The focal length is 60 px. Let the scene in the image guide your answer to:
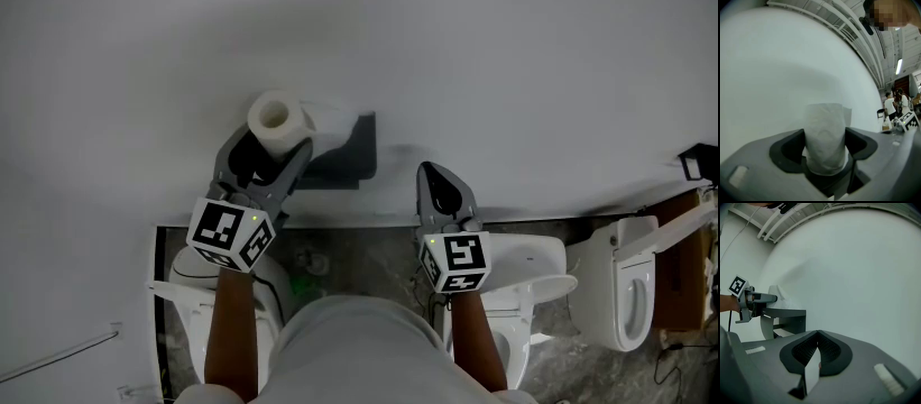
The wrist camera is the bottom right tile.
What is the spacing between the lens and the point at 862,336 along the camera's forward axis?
0.509 feet

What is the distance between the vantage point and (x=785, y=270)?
1.059 feet

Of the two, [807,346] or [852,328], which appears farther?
[852,328]

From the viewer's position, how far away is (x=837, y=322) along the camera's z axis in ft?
0.62

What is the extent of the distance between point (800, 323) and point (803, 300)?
9.7 centimetres

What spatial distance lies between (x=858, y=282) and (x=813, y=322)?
0.22 metres

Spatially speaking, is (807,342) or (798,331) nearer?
(807,342)

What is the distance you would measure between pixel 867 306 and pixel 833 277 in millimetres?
150

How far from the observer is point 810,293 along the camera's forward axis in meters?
0.24

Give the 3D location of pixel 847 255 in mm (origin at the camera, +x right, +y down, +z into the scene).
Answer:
(112, -198, 191)

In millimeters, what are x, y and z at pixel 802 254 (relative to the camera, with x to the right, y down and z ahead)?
(-108, -294, 282)

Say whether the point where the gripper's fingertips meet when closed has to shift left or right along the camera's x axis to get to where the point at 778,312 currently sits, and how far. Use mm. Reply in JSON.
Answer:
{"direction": "left", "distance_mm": 105}

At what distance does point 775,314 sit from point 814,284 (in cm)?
17.7

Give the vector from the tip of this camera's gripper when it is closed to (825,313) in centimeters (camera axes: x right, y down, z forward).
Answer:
(2.6, -1.3, 10.1)

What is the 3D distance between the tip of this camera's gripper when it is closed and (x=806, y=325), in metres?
0.14

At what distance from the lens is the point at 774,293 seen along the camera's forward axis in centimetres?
18.6

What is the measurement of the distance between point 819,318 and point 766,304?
0.703 ft

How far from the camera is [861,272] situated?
0.558 feet

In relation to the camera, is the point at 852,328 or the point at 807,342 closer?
the point at 807,342

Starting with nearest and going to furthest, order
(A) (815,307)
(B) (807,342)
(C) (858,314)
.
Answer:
(B) (807,342) < (C) (858,314) < (A) (815,307)

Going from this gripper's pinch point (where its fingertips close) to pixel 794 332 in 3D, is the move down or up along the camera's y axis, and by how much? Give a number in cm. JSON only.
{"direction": "down", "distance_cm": 8.7}

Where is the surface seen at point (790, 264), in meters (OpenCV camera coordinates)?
(-0.190, -0.244, 0.309)

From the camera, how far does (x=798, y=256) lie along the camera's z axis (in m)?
0.29

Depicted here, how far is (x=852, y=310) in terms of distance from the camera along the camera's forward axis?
0.18 meters

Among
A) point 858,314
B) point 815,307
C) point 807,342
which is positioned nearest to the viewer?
point 807,342

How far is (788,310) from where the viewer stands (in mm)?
163

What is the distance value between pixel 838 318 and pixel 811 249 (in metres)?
0.37
